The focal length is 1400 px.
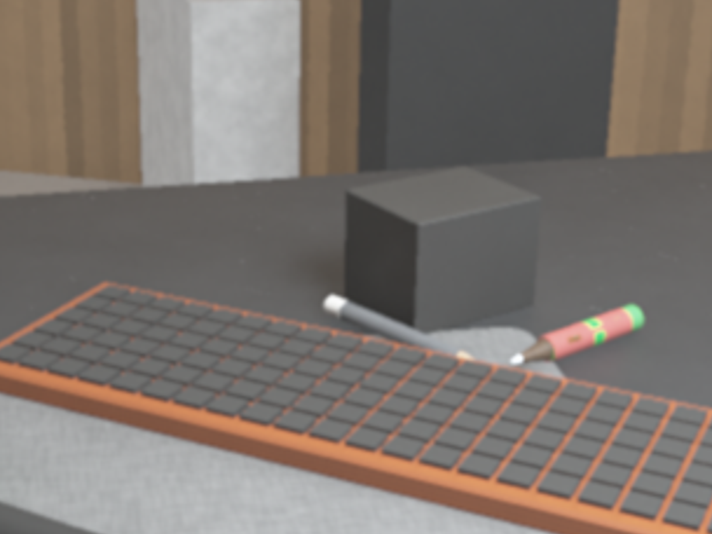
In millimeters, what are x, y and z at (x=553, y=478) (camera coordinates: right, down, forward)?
(90, 96, 638)

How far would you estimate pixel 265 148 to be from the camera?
255.0 cm

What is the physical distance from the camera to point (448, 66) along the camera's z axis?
1.807 m

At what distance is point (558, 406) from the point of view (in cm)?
70.6

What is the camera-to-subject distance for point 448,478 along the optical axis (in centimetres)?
64.3

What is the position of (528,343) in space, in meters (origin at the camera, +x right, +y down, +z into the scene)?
(0.100, 0.044, 0.817)

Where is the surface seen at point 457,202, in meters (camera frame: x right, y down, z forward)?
(0.060, -0.038, 0.830)

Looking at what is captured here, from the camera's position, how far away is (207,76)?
2471 mm

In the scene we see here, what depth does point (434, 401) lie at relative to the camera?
70.8 centimetres

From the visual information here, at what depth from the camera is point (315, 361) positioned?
2.455ft

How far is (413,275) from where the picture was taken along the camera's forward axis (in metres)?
0.808

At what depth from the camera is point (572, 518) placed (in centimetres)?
61.8
